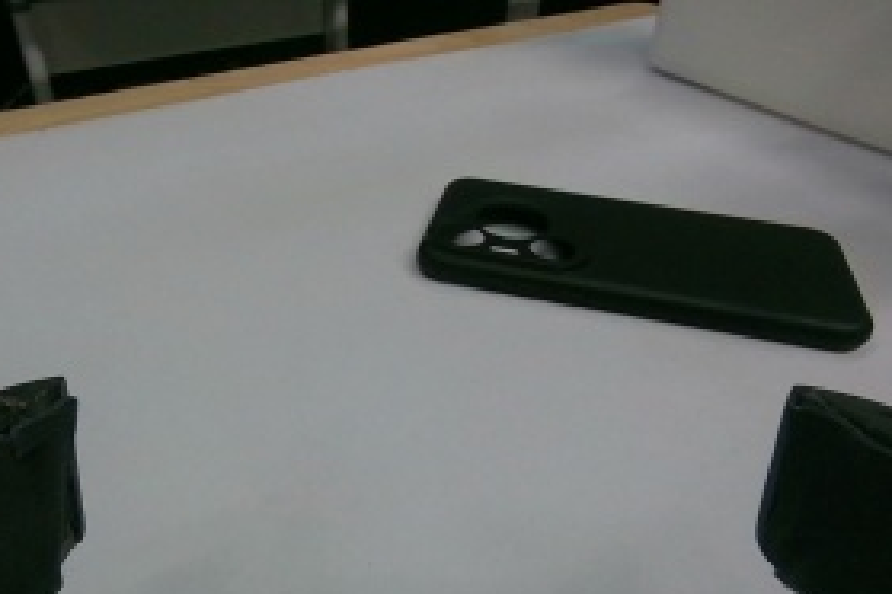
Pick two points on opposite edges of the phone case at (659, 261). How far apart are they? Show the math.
Real span: about 16.2 cm
Edge pixels: (429, 221), (860, 296)
Span in pixels = sqrt((860 - 429)^2 + (296 - 221)^2) = 437 px
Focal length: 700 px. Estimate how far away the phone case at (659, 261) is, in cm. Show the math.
Depth = focal length * real span / span in pixels = 700 * 16.2 / 437 = 25.9 cm
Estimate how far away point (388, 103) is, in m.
0.415
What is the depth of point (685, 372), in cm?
23.5
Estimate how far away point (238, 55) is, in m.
1.823
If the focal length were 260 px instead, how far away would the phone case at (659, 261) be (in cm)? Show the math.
Depth = focal length * real span / span in pixels = 260 * 16.2 / 437 = 9.6 cm
